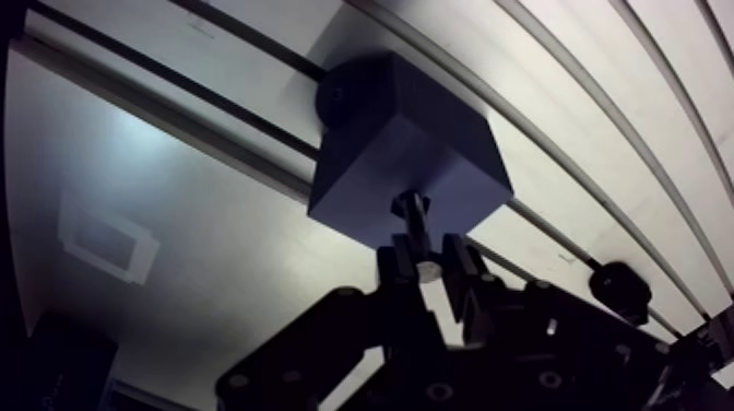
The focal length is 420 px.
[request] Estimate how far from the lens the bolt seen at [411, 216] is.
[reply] 18.7cm
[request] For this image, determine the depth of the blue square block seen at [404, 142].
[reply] 17.8cm
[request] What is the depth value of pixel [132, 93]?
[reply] 24.3cm
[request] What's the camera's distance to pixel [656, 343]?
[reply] 9.4cm
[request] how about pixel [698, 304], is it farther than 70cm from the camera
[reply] no
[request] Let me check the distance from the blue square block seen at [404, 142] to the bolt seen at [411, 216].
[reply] 3.4cm
